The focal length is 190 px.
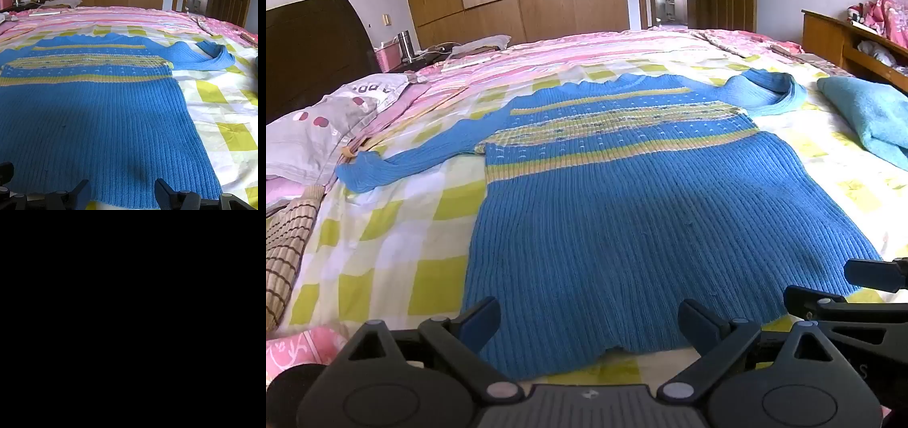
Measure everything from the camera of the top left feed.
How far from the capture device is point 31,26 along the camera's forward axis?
818mm

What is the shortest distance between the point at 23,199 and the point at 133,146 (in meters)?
0.146

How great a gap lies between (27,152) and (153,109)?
0.570 ft

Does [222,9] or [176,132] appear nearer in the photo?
[176,132]

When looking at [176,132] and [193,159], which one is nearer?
[193,159]

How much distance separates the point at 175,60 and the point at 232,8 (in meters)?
2.720

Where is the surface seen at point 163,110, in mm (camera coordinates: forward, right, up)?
(269, 48, -7)

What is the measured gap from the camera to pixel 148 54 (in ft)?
1.371

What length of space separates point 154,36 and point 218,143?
426 millimetres

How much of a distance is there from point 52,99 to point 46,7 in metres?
1.423

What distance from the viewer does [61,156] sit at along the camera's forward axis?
0.619 ft

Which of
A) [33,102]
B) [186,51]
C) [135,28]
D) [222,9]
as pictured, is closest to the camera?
[33,102]

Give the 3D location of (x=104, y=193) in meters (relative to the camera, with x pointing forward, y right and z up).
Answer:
(0.163, -0.022, -0.080)

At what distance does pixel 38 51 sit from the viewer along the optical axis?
0.423 meters

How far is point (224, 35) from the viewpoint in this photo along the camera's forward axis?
0.849m

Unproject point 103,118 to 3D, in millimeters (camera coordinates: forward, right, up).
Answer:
(241, -32, -17)

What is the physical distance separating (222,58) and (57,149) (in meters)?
0.384

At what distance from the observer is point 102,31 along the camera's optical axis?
0.594 m

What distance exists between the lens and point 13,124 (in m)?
0.223

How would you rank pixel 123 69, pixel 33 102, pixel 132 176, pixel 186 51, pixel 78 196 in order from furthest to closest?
1. pixel 186 51
2. pixel 123 69
3. pixel 33 102
4. pixel 132 176
5. pixel 78 196

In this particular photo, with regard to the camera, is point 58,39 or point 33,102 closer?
point 33,102

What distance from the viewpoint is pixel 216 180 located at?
0.175 m

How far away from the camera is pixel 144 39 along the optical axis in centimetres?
49.5
